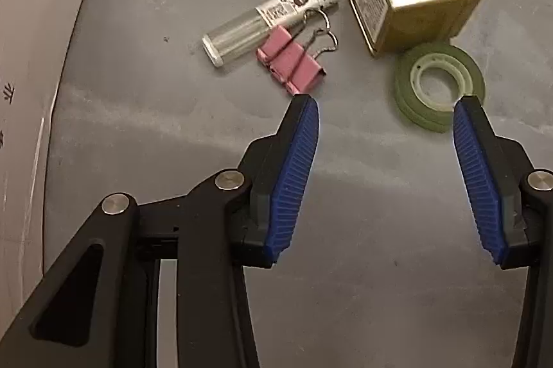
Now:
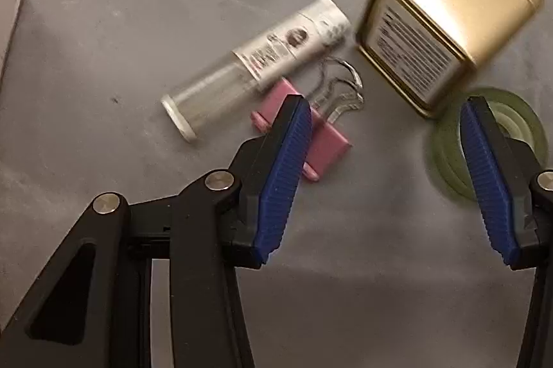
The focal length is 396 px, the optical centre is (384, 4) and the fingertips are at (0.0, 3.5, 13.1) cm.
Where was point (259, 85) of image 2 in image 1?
[270, 30]
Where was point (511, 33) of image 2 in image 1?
[461, 9]
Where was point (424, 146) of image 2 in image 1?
[385, 83]
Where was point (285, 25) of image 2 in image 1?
out of view
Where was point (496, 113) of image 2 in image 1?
[445, 64]
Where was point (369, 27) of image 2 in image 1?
out of view
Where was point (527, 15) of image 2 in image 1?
out of view
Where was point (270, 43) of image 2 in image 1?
[281, 2]
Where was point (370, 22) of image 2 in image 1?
out of view
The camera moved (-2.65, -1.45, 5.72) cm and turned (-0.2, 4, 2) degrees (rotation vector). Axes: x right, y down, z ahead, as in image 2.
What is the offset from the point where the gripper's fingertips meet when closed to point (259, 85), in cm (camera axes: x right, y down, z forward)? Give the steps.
Match in image 1: (270, 30)
Lens distortion: small
With the camera's turn undone = (270, 30) rotated by (0.2, -4, -2) degrees = (240, 34)
Shift in y = 34 − 85 = -51 px
Pixels from centre = 34 − 4 = 30 px
Depth = (focal length × move down − pixels from centre × move ahead) ÷ shift = (396 × (-1.45) − 30 × 5.72) ÷ (-51) = (-574.2 − 171.6) ÷ (-51) = -745.8 ÷ (-51) = 14.6 cm
Right of the camera ≈ -4.9 cm
Down from the camera ≈ 3.2 cm
Offset = (right, down, depth) − fingertips = (-4.9, 3.2, 14.6) − (0.0, 3.5, 13.1) = (-4.9, -0.3, 1.5) cm
If I closed now, would that point be between the fingertips? no
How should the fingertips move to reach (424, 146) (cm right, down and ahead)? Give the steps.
Match in image 1: (385, 83)
Lens distortion: too large to triangulate
Estimated depth ≈ 14.7 cm
Right of the camera ≈ 1.5 cm
Down from the camera ≈ 5.6 cm
Offset = (right, down, depth) − fingertips = (1.5, 5.6, 14.7) − (0.0, 3.5, 13.1) = (1.5, 2.1, 1.6) cm
If I closed now, would that point be between the fingertips? no
